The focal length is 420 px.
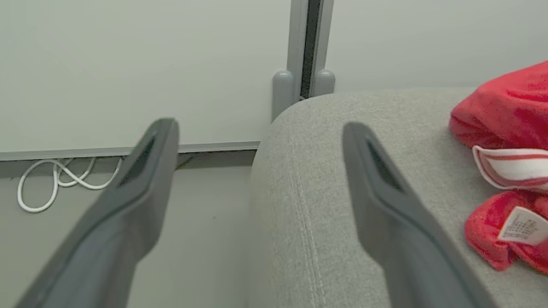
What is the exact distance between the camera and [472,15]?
0.742 m

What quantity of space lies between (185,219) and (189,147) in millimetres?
146

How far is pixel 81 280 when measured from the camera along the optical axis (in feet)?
0.216

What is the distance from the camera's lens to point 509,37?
77.7cm

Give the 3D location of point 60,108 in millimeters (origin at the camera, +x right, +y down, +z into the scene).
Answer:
(-399, -84, 753)

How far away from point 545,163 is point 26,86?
772 mm

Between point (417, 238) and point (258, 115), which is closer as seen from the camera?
point (417, 238)

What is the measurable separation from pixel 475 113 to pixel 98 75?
628mm

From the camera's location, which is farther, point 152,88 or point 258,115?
point 258,115

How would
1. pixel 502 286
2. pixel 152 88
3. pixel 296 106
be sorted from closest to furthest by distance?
pixel 502 286 → pixel 296 106 → pixel 152 88

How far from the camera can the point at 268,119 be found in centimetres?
83.4

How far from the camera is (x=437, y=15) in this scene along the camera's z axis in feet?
2.410

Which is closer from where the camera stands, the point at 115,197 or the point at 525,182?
the point at 115,197

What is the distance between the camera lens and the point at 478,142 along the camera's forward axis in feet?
1.160

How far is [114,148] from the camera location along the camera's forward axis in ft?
2.692

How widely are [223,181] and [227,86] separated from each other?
0.700 ft

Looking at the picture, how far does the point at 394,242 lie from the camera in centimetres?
7.9

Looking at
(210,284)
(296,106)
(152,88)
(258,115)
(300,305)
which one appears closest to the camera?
(300,305)

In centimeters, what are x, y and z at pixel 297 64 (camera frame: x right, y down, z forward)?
(4.1, -16.9, 76.8)

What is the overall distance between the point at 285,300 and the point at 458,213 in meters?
0.143

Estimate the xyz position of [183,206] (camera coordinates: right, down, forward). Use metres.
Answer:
(-0.177, 0.100, 0.813)

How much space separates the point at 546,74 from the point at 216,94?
22.28 inches

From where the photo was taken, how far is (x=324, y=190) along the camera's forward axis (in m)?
0.358
